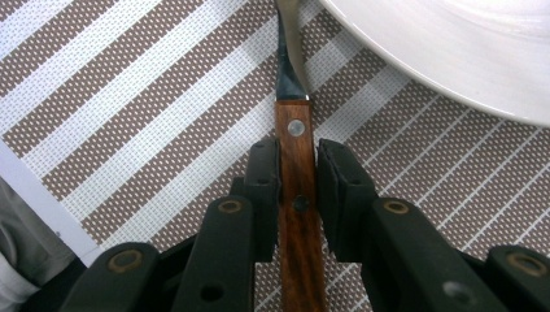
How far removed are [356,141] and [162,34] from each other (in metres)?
0.088

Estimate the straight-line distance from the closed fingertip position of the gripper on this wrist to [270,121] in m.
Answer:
0.023

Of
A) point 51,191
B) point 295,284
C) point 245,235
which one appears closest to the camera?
point 245,235

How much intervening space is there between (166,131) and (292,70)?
5.5 centimetres

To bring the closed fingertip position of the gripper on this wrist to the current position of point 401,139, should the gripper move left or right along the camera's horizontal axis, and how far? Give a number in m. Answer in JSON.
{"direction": "right", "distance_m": 0.043}

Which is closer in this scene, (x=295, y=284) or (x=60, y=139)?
(x=295, y=284)

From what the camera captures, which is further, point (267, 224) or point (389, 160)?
point (389, 160)

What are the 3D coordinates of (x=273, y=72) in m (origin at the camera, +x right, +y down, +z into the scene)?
(-0.001, -0.033, 0.113)

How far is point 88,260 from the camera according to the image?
0.108 meters

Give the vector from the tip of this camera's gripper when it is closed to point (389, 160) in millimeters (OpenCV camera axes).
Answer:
(38, -5, 2)

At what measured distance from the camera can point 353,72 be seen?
0.375ft

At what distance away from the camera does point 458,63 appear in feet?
0.281

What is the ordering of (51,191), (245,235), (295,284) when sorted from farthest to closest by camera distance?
(51,191) → (295,284) → (245,235)

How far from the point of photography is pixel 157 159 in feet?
0.362

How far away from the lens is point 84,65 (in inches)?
4.32

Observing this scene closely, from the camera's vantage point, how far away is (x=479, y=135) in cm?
11.6

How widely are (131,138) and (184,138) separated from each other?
21mm

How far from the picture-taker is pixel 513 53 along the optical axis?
0.096 metres

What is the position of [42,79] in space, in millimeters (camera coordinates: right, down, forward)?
(-90, -29, 109)

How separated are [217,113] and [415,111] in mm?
81

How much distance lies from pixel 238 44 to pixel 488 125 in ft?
0.356

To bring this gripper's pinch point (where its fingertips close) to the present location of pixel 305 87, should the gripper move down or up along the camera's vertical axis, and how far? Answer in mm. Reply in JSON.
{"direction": "up", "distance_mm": 29}

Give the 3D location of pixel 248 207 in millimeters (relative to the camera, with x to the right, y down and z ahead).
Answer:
(-6, 13, 70)

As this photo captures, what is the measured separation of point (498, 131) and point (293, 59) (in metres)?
0.093

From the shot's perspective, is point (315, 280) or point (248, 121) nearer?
point (315, 280)

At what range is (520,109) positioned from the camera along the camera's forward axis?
0.083m

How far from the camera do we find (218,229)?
6.2 centimetres
